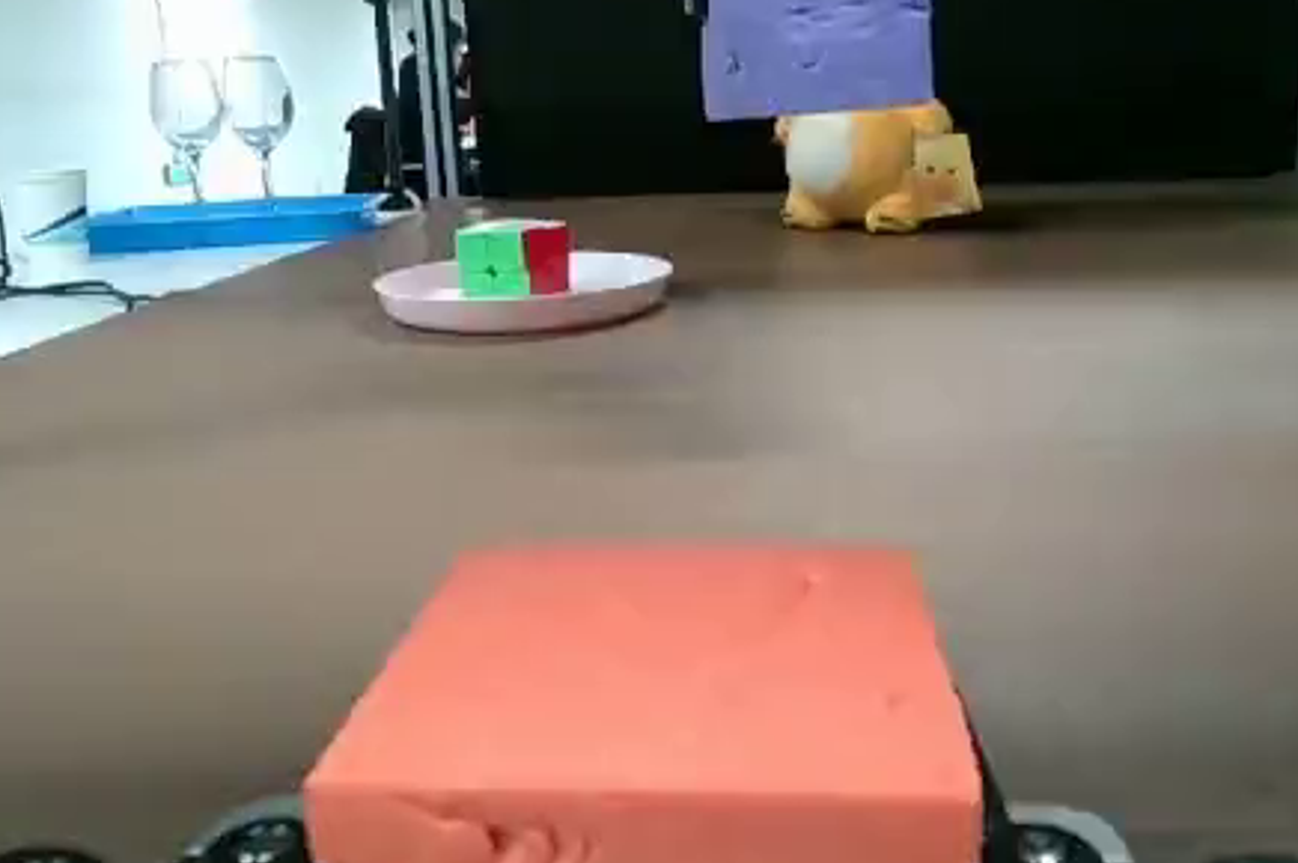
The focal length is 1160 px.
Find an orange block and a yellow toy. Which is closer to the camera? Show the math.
Orange block: at (647, 796), depth ≈ 10.0 cm
Yellow toy: at (885, 171), depth ≈ 102.0 cm
Depths: 10.0 < 102.0
Closer: orange block
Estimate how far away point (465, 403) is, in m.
0.503
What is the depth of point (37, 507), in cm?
38.8
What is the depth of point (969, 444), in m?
0.422
